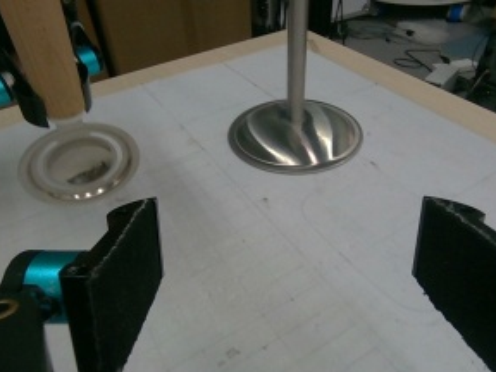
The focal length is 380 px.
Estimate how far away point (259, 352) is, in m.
0.240
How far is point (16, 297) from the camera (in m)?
0.064
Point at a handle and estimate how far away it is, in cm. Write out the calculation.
Pixel: (33, 18)
Endpoints: (23, 64), (69, 45)
Size in the image = sqrt((69 - 23)**2 + (64 - 45)**2) = 50 px
Real size ~ 2.2 cm
Distance = focal length * real size / size in the image = 380 * 2.2 / 50 = 16.7 cm
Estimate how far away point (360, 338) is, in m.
0.242
